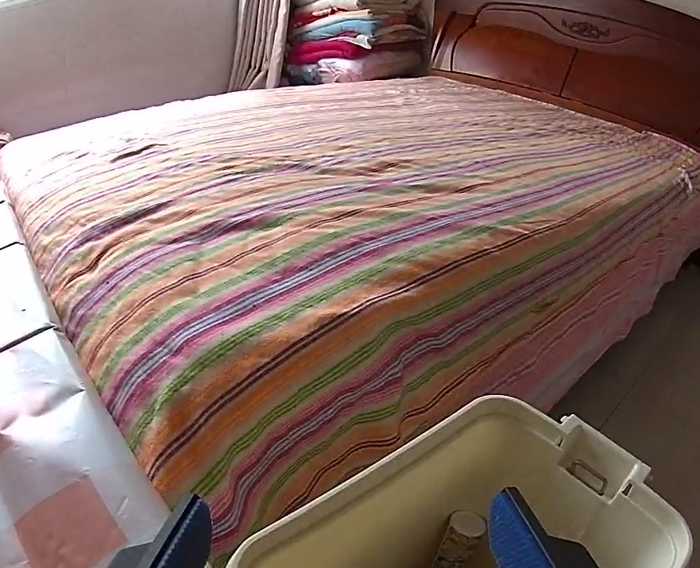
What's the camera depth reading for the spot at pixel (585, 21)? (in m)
about 1.77 m
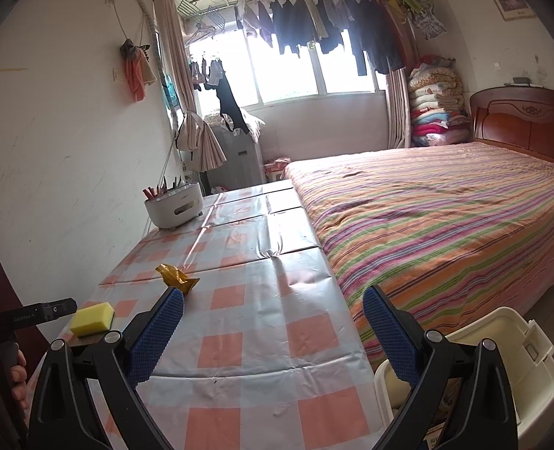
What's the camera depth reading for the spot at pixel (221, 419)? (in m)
about 0.15 m
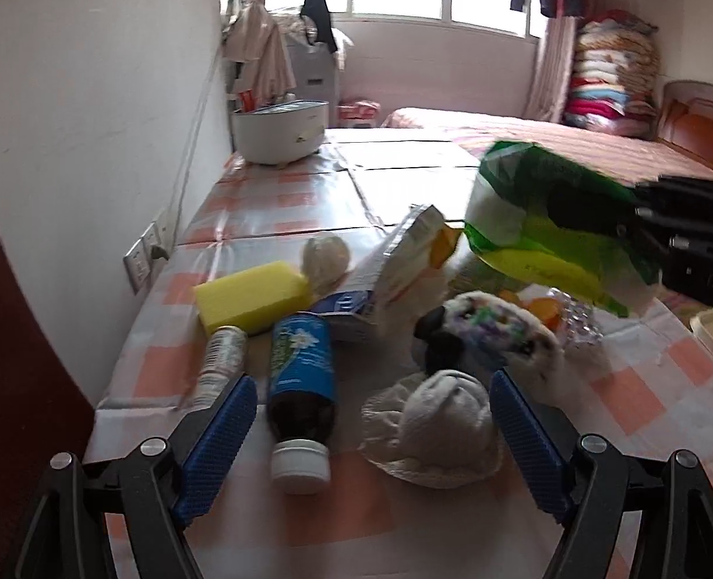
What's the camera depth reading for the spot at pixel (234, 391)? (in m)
about 0.10 m
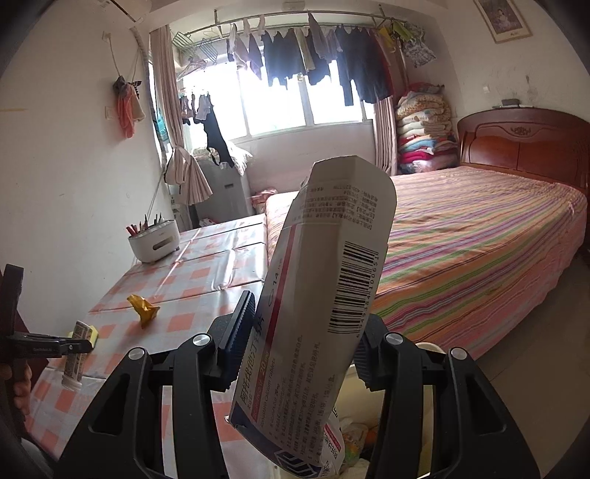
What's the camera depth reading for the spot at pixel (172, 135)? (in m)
about 1.53 m
